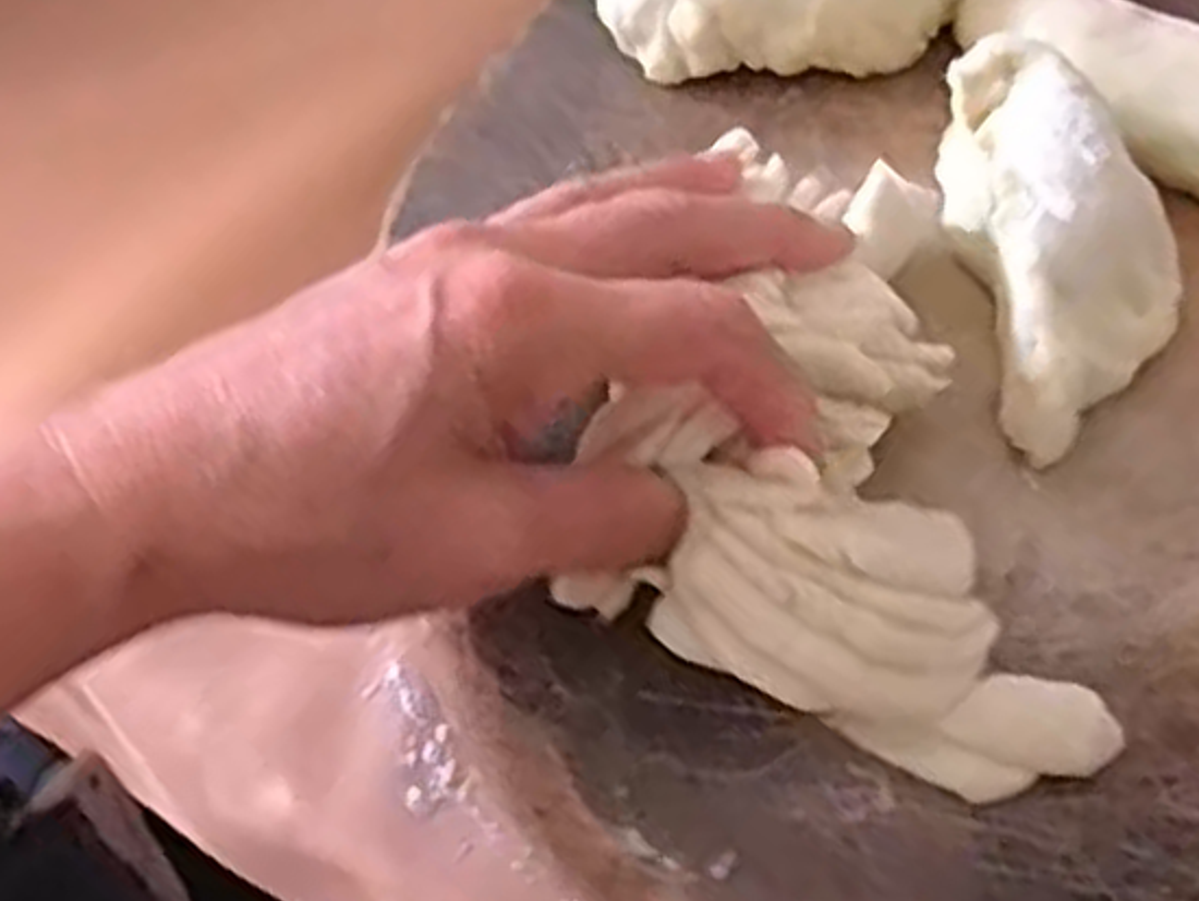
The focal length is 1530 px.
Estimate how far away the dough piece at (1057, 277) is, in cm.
34.1
